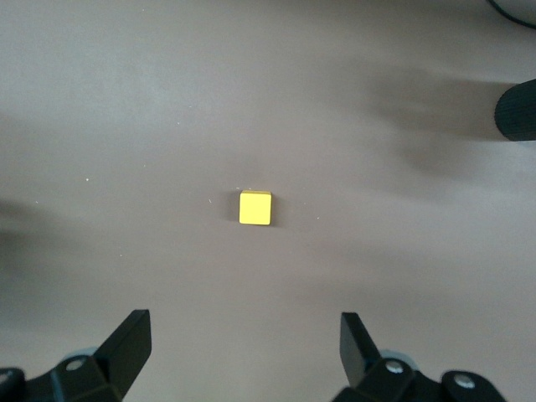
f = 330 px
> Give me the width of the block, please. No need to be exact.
5 centimetres
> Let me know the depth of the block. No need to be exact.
53 centimetres
